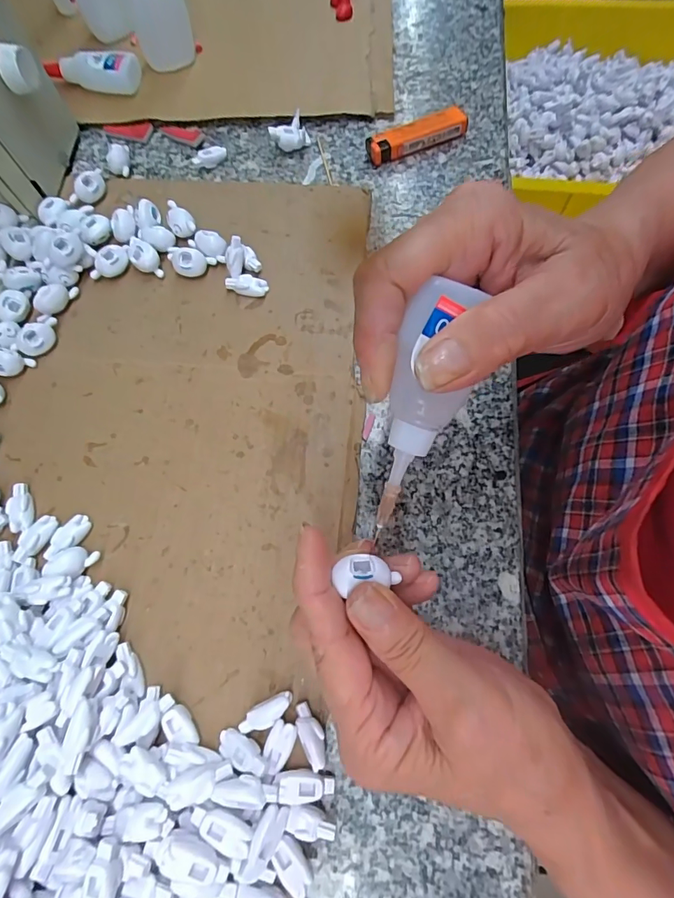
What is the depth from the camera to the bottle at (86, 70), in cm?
37.9
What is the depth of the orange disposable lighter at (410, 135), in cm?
35.4
